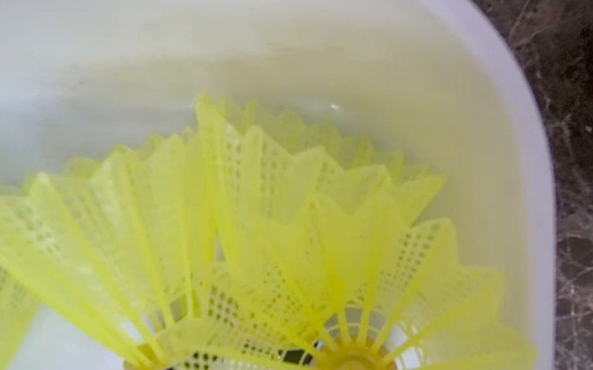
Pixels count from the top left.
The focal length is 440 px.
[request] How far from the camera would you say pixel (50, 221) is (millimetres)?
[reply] Around 99 millimetres
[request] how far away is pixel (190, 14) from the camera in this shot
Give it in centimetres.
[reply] Around 10.5 centimetres
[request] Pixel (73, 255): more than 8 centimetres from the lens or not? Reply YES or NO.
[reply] YES
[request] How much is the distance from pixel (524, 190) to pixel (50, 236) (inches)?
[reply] Around 3.9 inches
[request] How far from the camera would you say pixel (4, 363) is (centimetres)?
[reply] Around 12.7 centimetres
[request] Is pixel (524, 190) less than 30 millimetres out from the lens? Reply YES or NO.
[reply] NO
